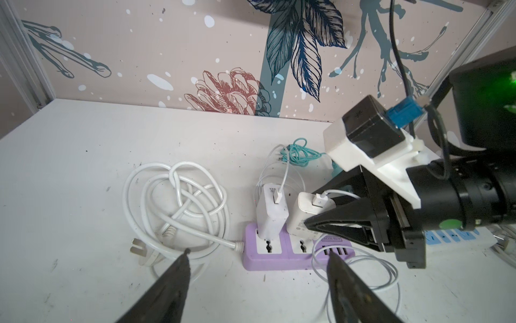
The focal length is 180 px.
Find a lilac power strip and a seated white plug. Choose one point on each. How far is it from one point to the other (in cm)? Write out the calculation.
Lilac power strip: at (279, 258), depth ≈ 23.5 cm
Seated white plug: at (272, 216), depth ≈ 21.6 cm
Offset in the image plane ≈ 5.8 cm
Depth offset = 23.5 - 21.6 = 1.9 cm
Straight-line distance = √(offset in the image plane² + depth offset²) = √(5.8² + 1.9²) = 6.1 cm
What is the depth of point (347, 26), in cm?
51.3
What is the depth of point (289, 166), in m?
0.420
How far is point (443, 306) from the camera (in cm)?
26.0
